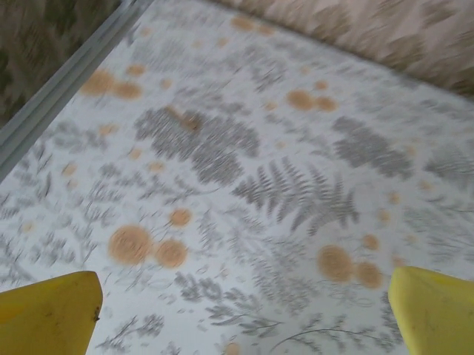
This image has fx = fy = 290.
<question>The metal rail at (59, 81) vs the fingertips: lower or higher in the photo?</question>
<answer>higher</answer>
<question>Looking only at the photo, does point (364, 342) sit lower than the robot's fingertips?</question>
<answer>yes</answer>
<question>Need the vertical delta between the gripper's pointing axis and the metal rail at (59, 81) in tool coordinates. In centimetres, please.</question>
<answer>up 2.2cm</answer>
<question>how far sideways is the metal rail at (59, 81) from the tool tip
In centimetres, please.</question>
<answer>left 23.8cm</answer>
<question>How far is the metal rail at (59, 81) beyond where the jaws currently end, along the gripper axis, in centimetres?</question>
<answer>around 32.0cm</answer>
